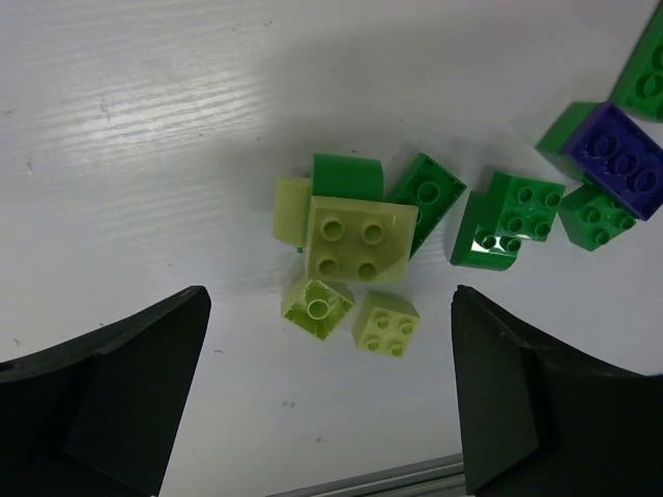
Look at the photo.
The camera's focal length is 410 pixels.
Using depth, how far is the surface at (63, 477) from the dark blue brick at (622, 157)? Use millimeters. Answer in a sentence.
Measured point to point, the surface at (63, 477) and the dark blue brick at (622, 157) are 265 mm apart.
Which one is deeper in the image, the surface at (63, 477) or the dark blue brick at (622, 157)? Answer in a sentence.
Of the pair the dark blue brick at (622, 157) and the surface at (63, 477), the one farther out is the dark blue brick at (622, 157).
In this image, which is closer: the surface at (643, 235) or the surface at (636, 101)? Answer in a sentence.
Between the surface at (643, 235) and the surface at (636, 101), the one more in the foreground is the surface at (636, 101).
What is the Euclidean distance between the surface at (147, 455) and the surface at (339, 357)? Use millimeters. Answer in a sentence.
From the surface at (147, 455) to the surface at (339, 357) it is 179 mm.
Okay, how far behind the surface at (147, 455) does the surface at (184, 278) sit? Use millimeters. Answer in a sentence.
The extra depth of the surface at (184, 278) over the surface at (147, 455) is 137 mm.
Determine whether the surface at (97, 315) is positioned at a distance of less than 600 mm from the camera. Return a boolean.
true
